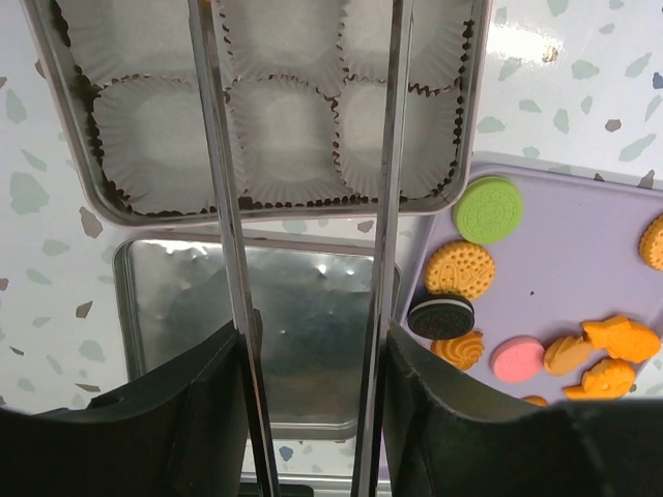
(1) If this photo were printed across a two-page spread, which page would the lilac tray at x=570, y=268 be on, left or right?
Solution: right
(2) With x increasing rightward, is the step dx from the image centre to the pink round positive?
Solution: yes
(3) Of the gripper's right or left sides in the wrist camera view, which one lacks the pink round?
Solution: left
